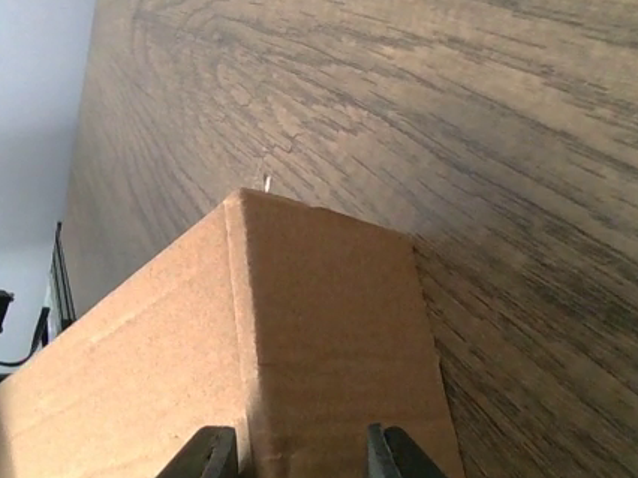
How far is the surface at (x=433, y=177) away from the surface at (x=435, y=391) in centimeters?
Answer:
5 cm
the depth at the surface at (x=349, y=213) in centimeters?
Answer:
16 cm
Measure how far the surface at (x=165, y=117) and the surface at (x=378, y=39) are from each other. (in centimeters)
Answer:
20 cm
More than 30 cm between the camera and the surface at (x=435, y=391)? Write 1 for yes and 0 for no.
Answer:
0
What is the distance between the camera and the surface at (x=433, y=177) in centimeters?
Answer:
13 cm
Give the depth of the surface at (x=622, y=129) relative to the camera. (in centimeters)
Answer:
10 cm
